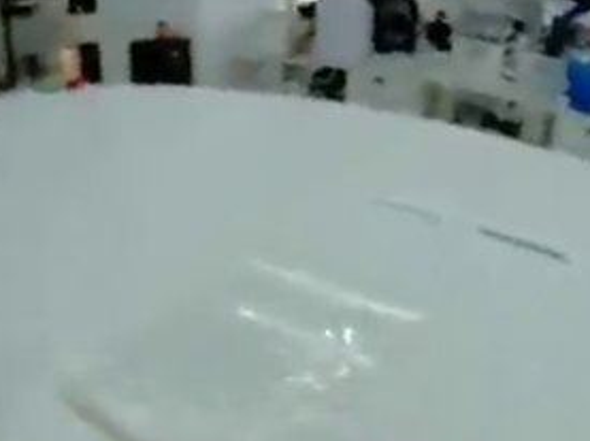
How far is pixel (252, 246) from the bag at (243, 382) (cm)? No need to be exact. Number only.
18

depth from camera for pixel (177, 94)
Answer in cm. No need to be exact. Number only.
124

Which has the larger depth value, the bag at (243, 382) or pixel (252, 246)?
pixel (252, 246)

